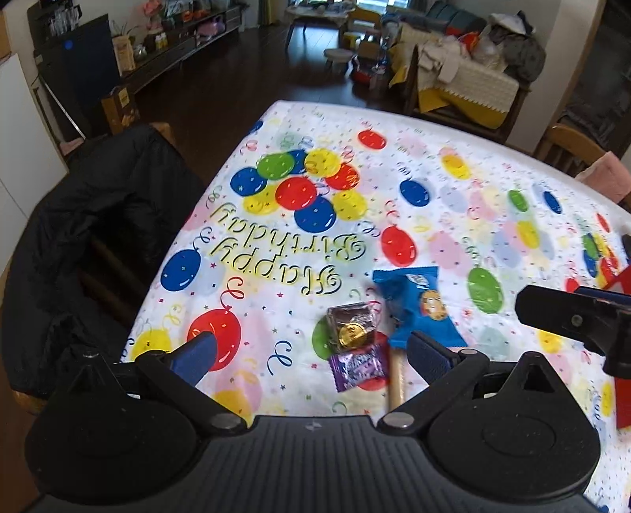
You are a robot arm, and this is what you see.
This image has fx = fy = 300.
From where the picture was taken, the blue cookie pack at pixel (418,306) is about 8.1 in away.
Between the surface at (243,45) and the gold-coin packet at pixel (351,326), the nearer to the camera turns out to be the gold-coin packet at pixel (351,326).
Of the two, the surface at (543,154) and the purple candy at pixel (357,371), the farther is the surface at (543,154).
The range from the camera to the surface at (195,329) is 8.7 in.
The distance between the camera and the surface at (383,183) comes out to 13.1 in.
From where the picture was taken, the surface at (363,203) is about 12.3 in away.
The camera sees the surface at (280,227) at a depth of 11.3 in.
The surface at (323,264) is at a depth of 10.5 in.
